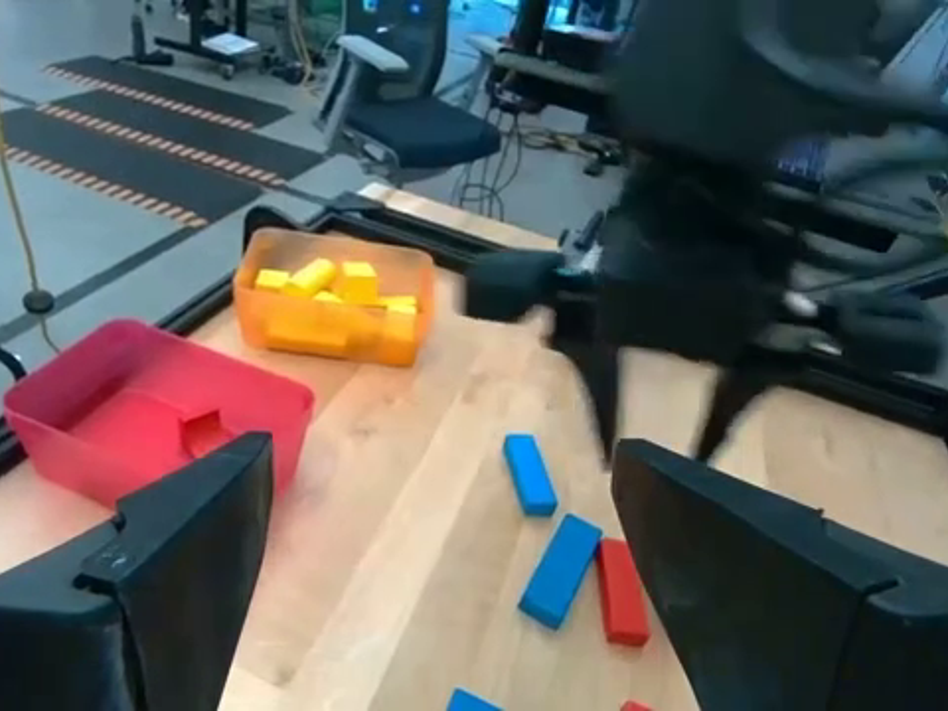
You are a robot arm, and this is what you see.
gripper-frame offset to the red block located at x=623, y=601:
Right 14.7cm, down 24.3cm and forward 25.3cm.
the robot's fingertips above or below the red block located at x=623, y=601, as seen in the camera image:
Above.
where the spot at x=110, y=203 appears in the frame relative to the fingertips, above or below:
Above.
